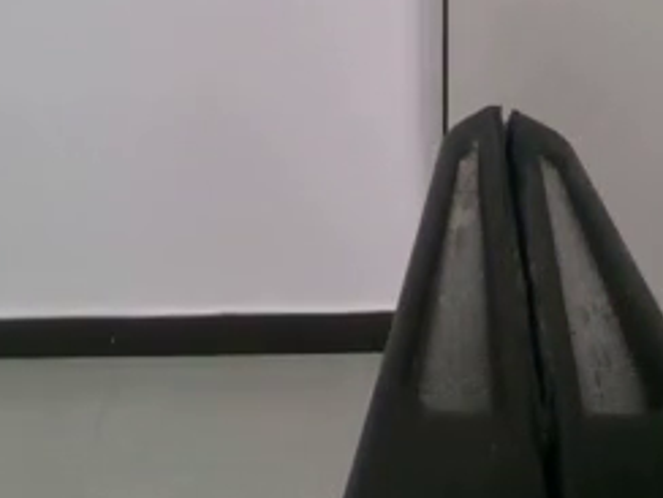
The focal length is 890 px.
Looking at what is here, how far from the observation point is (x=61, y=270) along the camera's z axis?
41.60 inches

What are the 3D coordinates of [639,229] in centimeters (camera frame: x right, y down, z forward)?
(21.2, -1.3, 59.7)

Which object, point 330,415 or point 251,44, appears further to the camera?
point 330,415

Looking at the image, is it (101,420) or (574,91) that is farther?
(101,420)

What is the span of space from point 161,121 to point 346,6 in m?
0.226

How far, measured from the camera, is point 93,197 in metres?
0.975

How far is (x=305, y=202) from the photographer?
3.161ft

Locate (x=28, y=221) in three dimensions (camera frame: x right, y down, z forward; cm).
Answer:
(-32.3, -3.2, 100.7)

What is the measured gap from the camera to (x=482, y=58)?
502 mm

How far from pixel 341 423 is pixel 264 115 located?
14.72 inches

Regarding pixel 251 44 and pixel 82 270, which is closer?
pixel 251 44

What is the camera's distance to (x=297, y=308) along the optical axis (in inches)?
42.45

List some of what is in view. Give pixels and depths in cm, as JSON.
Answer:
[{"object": "cabinet", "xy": [653, 88], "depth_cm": 51.6}]

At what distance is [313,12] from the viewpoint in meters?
0.801

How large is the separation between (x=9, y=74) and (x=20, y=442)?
1.427ft

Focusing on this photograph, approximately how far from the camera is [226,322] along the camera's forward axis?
1090 millimetres

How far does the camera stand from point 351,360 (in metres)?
1.102

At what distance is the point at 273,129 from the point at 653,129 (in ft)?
1.458
